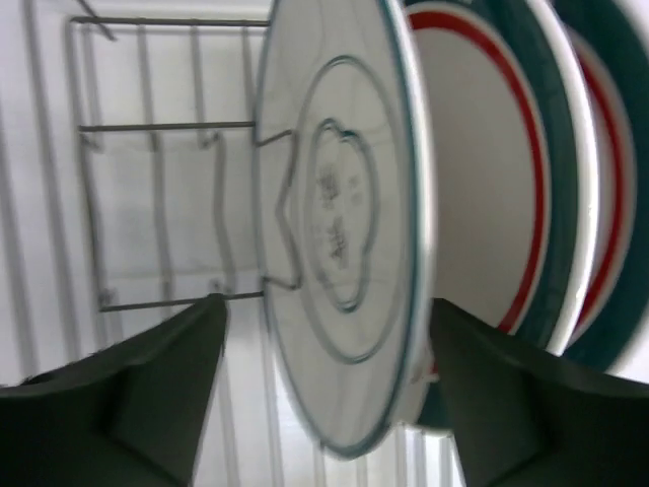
**Taking depth into account, what's the distance between the dish rack at x=162, y=127 and pixel x=126, y=19, in cm? Leave out the unit.**
7.0

**The dish rack at x=162, y=127 is how far from the camera, in cm? Leave out the unit.**
26.2

**What's the distance to pixel x=163, y=131 from the camera position, in cm? Leave out the unit.**
26.2

**How far do you reckon pixel x=337, y=464 is from pixel x=58, y=271, in cm? Leave out the unit.**
24.4

